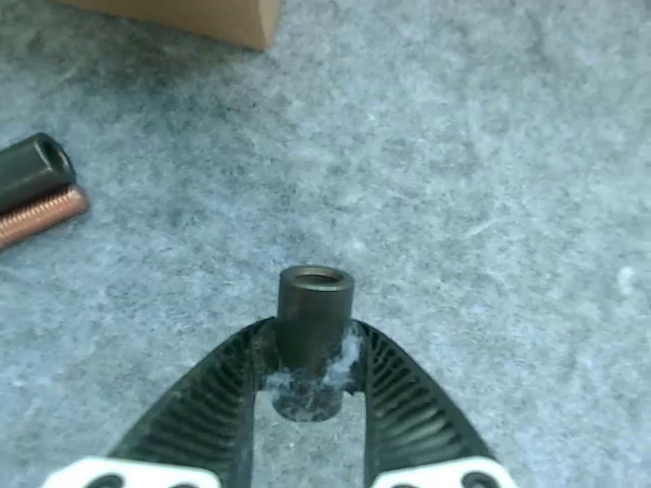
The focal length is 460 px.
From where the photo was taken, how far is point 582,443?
0.497ft

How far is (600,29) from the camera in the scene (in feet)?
0.529

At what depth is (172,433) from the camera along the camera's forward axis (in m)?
0.084

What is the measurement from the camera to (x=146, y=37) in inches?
6.20

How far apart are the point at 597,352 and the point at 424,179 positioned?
3.21 inches

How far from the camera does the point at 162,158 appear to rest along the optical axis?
0.508 ft

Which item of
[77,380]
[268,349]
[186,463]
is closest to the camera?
[186,463]

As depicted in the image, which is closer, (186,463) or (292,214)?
(186,463)

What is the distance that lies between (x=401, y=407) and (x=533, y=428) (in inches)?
3.26

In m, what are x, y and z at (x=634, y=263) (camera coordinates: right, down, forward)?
(0.100, 0.007, 0.156)

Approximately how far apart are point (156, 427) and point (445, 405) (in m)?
0.055

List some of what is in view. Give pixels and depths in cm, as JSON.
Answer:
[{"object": "black sleeve", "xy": [316, 303], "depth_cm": 10.4}, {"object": "loose sleeve", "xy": [31, 171], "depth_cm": 14.0}]

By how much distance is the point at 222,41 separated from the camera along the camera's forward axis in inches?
6.22

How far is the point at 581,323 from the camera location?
154 mm

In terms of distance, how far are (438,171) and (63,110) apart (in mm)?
129

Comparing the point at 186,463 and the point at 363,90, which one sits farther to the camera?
the point at 363,90

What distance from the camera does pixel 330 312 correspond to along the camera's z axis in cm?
10.5

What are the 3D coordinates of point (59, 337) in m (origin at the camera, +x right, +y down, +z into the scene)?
(-0.091, 0.030, 0.150)
